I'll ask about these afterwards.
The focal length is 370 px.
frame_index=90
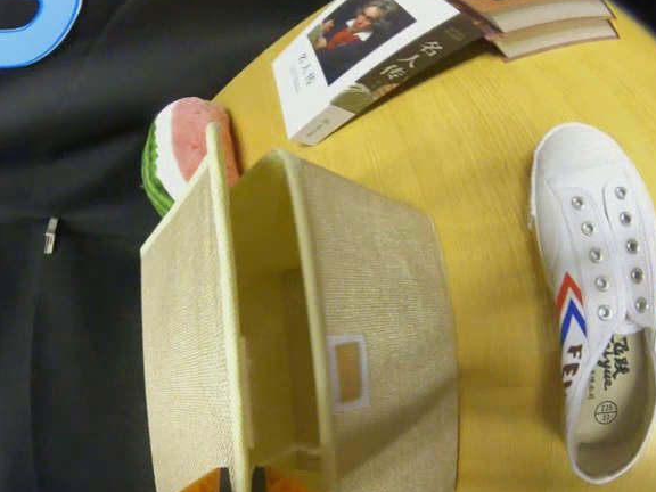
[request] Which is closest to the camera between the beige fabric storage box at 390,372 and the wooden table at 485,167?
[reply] beige fabric storage box
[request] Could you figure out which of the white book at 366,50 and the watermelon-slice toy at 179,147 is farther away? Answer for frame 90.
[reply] watermelon-slice toy
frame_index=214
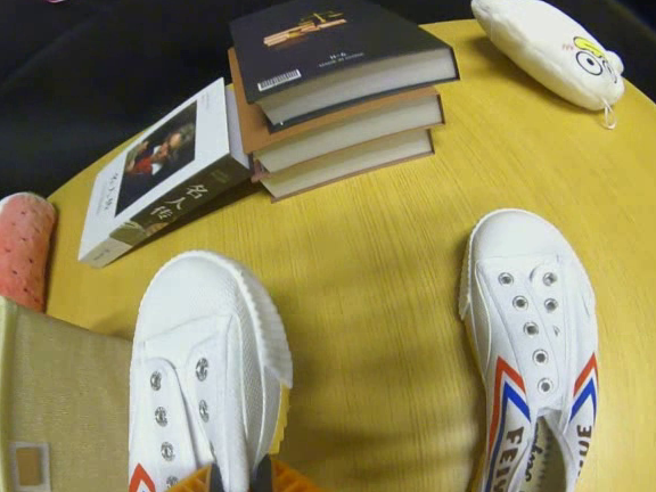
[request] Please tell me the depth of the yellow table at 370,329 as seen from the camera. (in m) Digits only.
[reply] 0.279
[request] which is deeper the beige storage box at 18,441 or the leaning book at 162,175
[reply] leaning book
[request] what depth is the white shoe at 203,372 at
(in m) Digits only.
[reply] 0.131
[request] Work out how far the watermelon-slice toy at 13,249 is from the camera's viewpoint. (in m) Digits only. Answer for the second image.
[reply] 0.416
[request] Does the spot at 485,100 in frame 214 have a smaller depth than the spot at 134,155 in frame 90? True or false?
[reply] true
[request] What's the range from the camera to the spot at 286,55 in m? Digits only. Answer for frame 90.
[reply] 0.468
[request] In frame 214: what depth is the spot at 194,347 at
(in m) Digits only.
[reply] 0.139
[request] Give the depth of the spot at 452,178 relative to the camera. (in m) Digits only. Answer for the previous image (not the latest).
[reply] 0.330
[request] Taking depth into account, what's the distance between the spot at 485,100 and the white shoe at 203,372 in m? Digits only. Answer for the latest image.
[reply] 0.403
